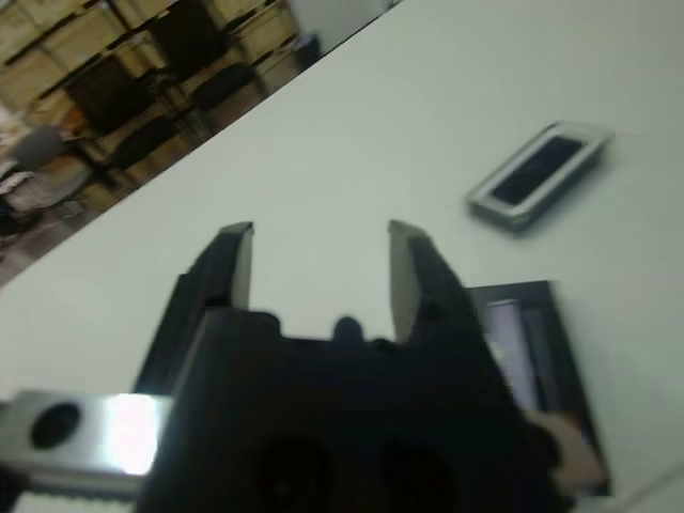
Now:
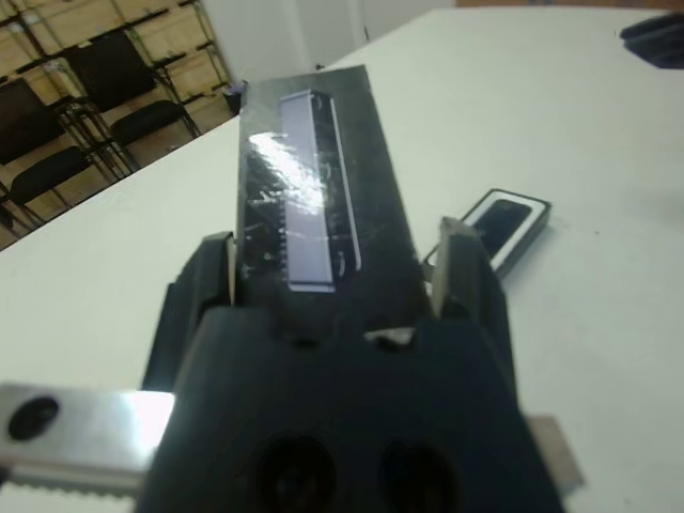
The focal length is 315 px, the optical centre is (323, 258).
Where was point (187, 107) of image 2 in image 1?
[257, 68]
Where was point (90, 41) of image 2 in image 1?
[168, 9]
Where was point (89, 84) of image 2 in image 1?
[170, 54]
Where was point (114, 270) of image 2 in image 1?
[205, 215]
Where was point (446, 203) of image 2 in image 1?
[501, 141]
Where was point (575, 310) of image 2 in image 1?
[616, 237]
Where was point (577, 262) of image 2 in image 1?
[629, 192]
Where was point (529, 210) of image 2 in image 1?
[582, 145]
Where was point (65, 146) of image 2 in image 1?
[154, 116]
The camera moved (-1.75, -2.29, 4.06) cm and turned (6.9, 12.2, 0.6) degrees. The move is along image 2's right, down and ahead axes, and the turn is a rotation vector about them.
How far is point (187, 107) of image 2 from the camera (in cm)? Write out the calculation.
Same point in image 1: (257, 68)
Lens distortion: small
With the camera's turn undone = (257, 68) rotated by (-6.9, -12.2, -0.6) degrees = (188, 107)
Parallax in x = 188 − 187 = 1 px, too small to triangulate
Estimated depth ≈ 259.0 cm
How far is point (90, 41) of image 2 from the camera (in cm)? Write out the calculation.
Same point in image 1: (168, 9)
Lens distortion: small
With the camera's turn undone = (168, 9) rotated by (-6.9, -12.2, -0.6) degrees = (90, 40)
Parallax in y = 40 − 41 = -1 px, too small to triangulate
Estimated depth ≈ 208.2 cm
